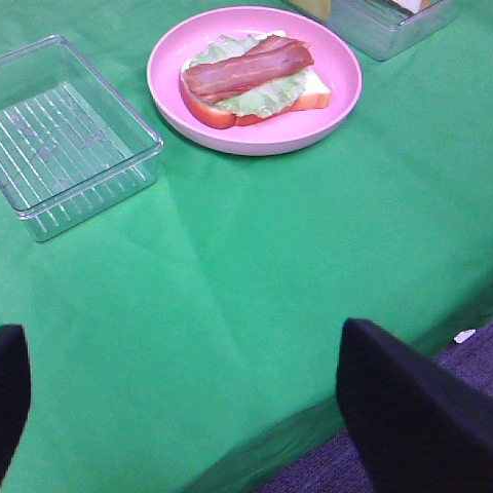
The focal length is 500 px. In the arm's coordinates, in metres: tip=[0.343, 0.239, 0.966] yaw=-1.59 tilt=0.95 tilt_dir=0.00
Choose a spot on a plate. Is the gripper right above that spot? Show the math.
Plate: pixel (266, 144)
Where the gripper would land: (182, 486)
Error right in the image ≈ 0.074 m
Error up in the image ≈ 0.269 m
Image right, in the arm's axes = (cos(yaw), sin(yaw)) = (cos(-1.59), sin(-1.59)) = (-0.019, -1.000)
Image up, in the arm's axes = (-sin(yaw), cos(yaw)) = (1.000, -0.019)
Move = error right * image right + error up * image up = 0.074 * (-0.019, -1.000) + 0.269 * (1.000, -0.019) = (0.268, -0.079) m
Goal = tip + move = (0.343, 0.239) + (0.268, -0.079) = (0.611, 0.160) m
Distance to move = sqrt(0.268^2 + (-0.079)^2) = 0.279 m
Lined up (within 0.02 m)? 0.279 >= 0.02, so no
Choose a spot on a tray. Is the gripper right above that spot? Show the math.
Tray: pixel (50, 144)
Where the gripper would land: (182, 486)
Error right in the image ≈ -0.129 m
Error up in the image ≈ 0.297 m
Image right, in the arm's axes = (cos(yaw), sin(yaw)) = (cos(-1.59), sin(-1.59)) = (-0.019, -1.000)
Image up, in the arm's axes = (-sin(yaw), cos(yaw)) = (1.000, -0.019)
Move = error right * image right + error up * image up = -0.129 * (-0.019, -1.000) + 0.297 * (1.000, -0.019) = (0.299, 0.123) m
Goal = tip + move = (0.343, 0.239) + (0.299, 0.123) = (0.642, 0.362) m
Distance to move = sqrt(0.299^2 + 0.123^2) = 0.323 m
Lined up (within 0.02 m)? 0.323 >= 0.02, so no
